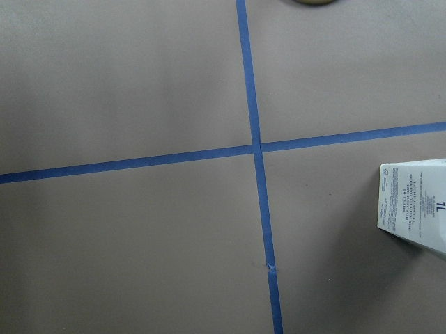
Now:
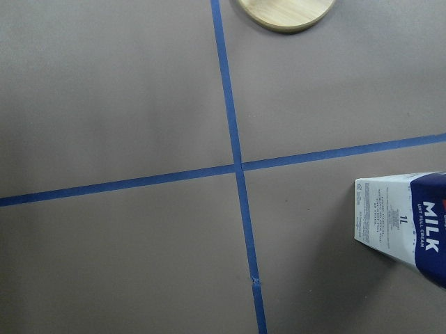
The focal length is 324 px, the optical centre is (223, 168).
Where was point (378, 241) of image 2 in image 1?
[407, 229]
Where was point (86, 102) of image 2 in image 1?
[96, 74]
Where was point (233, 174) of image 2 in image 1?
[251, 155]
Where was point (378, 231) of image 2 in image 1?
[408, 219]
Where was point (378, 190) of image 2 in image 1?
[410, 175]
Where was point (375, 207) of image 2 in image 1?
[405, 194]
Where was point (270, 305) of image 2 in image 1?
[286, 293]
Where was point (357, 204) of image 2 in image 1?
[383, 190]
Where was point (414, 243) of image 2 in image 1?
out of view
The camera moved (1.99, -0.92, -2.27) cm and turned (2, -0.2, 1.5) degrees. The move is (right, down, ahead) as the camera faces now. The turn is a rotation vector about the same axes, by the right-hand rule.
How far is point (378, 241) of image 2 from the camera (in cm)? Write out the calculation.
Same point in image 1: (407, 229)
Lens distortion: small
With the camera's turn undone = (407, 229) rotated by (-2, 0.2, -1.5) degrees = (411, 236)
Shift in x = 411 - 378 = 33 px
Pixels from centre = 411 - 223 = 188 px
Depth = (focal length * move right - pixels from centre * move ahead) / shift = (324 * 1.99 - 188 * (-2.27)) / 33 = (644.76 - (-426.76)) / 33 = 1071.52 / 33 = 32.5 cm
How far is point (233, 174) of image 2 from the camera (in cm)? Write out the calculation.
Same point in image 1: (251, 155)
Lens distortion: small
With the camera's turn undone = (251, 155) rotated by (-2, 0.2, -1.5) degrees = (252, 166)
Shift in x = 252 - 233 = 19 px
Pixels from centre = 252 - 223 = 29 px
Depth = (focal length * move right - pixels from centre * move ahead) / shift = (324 * 1.99 - 29 * (-2.27)) / 19 = (644.76 - (-65.83)) / 19 = 710.59 / 19 = 37.4 cm
